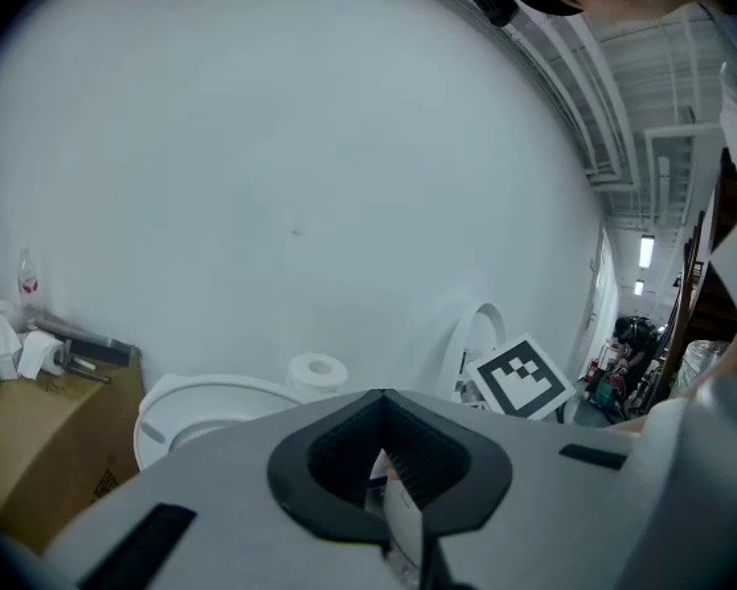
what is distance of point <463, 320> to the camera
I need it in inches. 23.6 inches.
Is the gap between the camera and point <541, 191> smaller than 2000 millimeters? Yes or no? Yes.
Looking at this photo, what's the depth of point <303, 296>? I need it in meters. Depth: 0.497 meters.
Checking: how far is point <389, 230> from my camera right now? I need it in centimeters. 54.2 centimeters or so.
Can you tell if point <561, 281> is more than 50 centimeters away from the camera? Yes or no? Yes.
